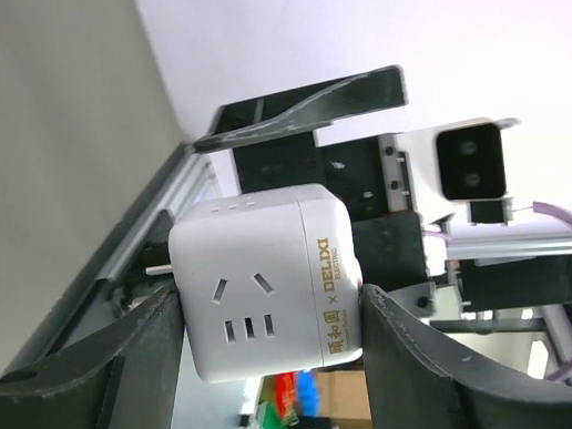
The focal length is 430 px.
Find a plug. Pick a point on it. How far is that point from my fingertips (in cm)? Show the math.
Where the fingertips would meet: at (271, 293), depth ~ 14.9 cm
Plug: at (266, 269), depth ~ 13.4 cm
Ahead = object depth - fingertip depth = 13.4 - 14.9 = -1.5 cm
Right of the fingertips ~ -0.1 cm
Down from the fingertips ~ -0.9 cm
Distance = sqrt(ahead**2 + right**2 + down**2) = sqrt((-1.5)**2 + (-0.1)**2 + (-0.9)**2) = 1.8 cm
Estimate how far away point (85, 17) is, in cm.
54.0
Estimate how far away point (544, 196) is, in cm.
77.3
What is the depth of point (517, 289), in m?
1.029
